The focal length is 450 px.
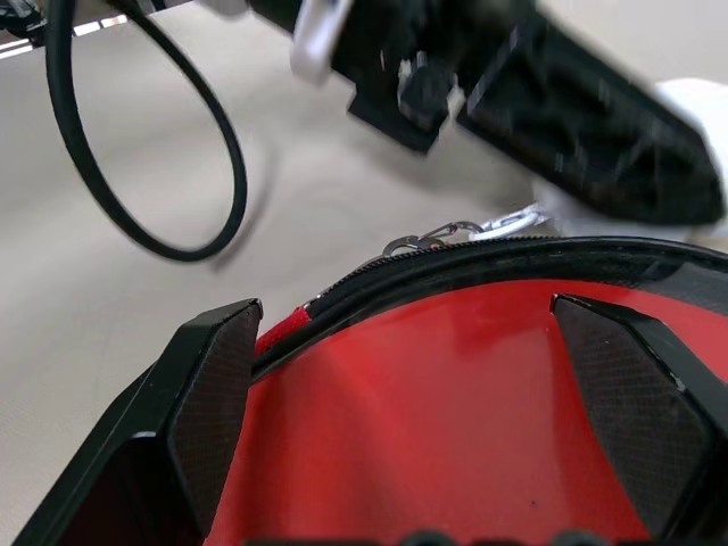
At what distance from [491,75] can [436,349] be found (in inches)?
2.64

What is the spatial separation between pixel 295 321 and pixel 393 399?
30mm

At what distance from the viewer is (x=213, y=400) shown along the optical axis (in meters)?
0.073

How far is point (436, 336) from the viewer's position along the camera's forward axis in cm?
11.1

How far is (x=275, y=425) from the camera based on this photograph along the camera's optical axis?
0.336 ft

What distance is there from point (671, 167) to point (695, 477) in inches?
3.19

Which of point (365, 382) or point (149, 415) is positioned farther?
point (365, 382)

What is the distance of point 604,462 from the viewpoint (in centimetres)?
9.1

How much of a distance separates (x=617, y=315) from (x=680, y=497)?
30mm

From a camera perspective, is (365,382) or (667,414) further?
(365,382)

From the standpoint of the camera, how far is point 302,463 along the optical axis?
98 mm

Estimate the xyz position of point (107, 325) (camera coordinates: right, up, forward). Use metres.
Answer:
(-0.083, -0.017, 0.148)

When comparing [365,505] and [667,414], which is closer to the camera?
[667,414]

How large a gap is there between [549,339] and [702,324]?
38mm

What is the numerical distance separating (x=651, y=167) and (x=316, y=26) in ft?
0.295

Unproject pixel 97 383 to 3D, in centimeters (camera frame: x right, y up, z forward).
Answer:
(-8.0, -3.4, 13.6)

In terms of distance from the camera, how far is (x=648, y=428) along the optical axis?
0.070 m

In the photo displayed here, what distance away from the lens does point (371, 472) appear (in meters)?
0.096

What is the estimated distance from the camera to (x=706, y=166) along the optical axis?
4.40 inches

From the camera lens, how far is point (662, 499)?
68 millimetres

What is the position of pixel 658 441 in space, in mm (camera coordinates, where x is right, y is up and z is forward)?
(46, -26, 69)
